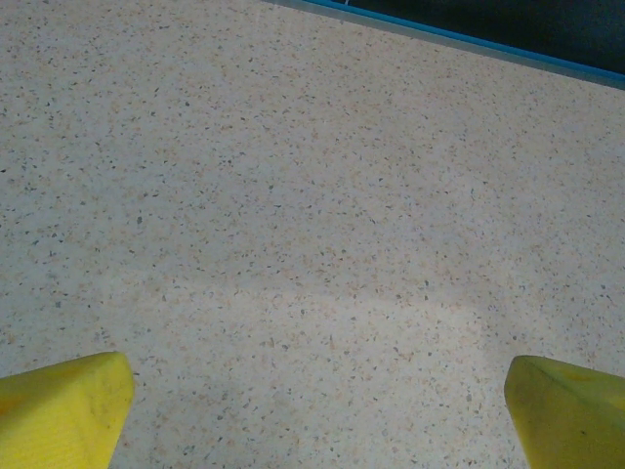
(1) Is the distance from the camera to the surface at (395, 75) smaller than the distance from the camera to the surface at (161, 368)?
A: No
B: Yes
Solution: A
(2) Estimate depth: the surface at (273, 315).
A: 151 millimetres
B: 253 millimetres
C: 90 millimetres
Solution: B
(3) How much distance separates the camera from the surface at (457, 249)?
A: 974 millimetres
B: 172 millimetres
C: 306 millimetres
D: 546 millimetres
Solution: C
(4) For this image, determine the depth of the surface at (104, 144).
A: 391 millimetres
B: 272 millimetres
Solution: B
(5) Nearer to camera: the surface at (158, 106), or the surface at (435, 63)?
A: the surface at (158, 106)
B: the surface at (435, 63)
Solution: A
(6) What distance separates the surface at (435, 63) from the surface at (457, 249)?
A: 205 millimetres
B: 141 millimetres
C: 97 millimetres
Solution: A
